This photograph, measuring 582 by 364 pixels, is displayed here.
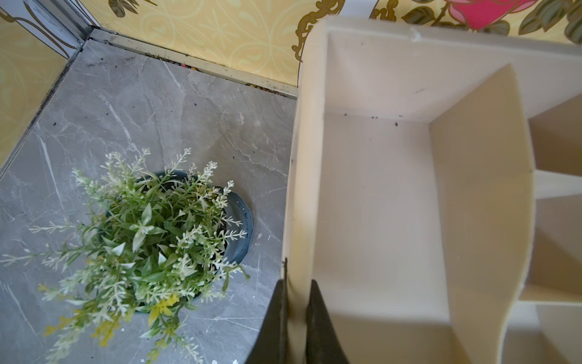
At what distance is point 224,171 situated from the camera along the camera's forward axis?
0.357 m

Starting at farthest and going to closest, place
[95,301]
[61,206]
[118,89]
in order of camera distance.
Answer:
[118,89] → [61,206] → [95,301]

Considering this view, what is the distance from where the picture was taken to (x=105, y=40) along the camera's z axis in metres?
0.404

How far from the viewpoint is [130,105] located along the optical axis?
1.229 feet

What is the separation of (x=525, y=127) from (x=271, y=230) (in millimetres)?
301

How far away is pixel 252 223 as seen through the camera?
33.0cm

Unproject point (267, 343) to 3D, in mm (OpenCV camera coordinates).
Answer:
(-8, 47, 61)

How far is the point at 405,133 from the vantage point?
6.70 inches

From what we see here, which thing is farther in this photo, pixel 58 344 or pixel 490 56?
pixel 58 344

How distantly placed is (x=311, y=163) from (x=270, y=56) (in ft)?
1.174

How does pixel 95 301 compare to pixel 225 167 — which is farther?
pixel 225 167

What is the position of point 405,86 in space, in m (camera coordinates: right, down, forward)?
(0.075, -0.056, 0.135)

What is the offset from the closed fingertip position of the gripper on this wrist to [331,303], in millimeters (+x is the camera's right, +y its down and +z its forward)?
(28, 37, 54)

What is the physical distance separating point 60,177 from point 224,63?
0.340 meters

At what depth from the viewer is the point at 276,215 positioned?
34.6cm

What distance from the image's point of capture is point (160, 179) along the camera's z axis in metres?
0.185

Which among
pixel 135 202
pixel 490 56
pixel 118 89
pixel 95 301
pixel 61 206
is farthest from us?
pixel 118 89

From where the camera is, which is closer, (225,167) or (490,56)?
(490,56)

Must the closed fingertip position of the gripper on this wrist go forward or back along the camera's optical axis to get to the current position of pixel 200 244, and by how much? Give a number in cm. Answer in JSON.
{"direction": "forward", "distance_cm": 8.4}

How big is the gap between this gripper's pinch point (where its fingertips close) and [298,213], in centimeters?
4.0

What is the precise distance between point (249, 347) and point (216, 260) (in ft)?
0.703

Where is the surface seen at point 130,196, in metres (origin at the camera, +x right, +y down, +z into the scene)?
(-0.132, 0.015, 0.166)

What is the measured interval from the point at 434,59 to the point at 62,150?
52.8cm

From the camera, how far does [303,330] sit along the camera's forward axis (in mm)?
77

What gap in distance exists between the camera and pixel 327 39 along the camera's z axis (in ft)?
0.335

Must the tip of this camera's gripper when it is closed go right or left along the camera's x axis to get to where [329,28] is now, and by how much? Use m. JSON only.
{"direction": "right", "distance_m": 0.018}

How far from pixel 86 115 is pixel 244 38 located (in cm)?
31.1
